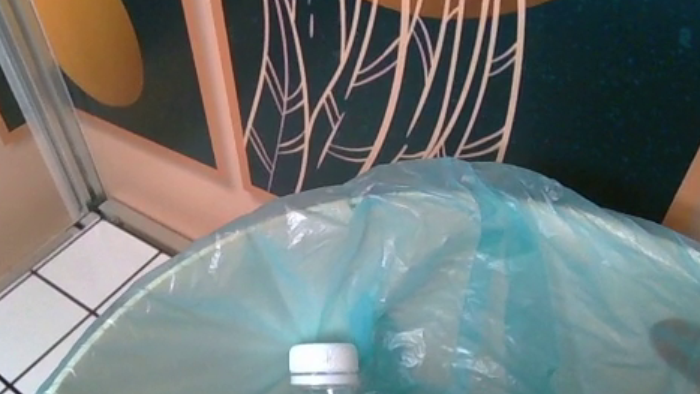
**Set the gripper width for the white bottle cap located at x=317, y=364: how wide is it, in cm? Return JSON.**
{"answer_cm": 1.8}

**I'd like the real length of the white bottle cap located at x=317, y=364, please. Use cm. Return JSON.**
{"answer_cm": 3.1}

